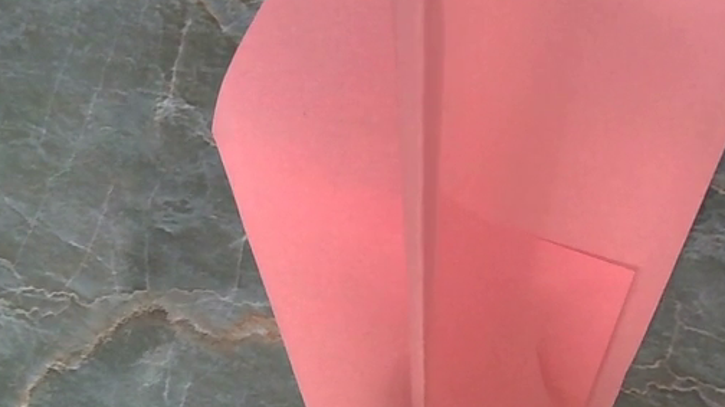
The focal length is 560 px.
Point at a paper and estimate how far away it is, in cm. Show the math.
Location: (473, 125)
Opposite edges: (235, 57), (680, 249)
Apparent size = sqrt((680 - 235)^2 + (249 - 57)^2) = 485 px
Physical size ≈ 9.6 cm
Depth = focal length * physical size / apparent size = 560 * 9.6 / 485 = 11.1 cm
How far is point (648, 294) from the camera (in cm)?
10.1
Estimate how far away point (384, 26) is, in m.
0.11
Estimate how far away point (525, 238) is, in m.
0.10
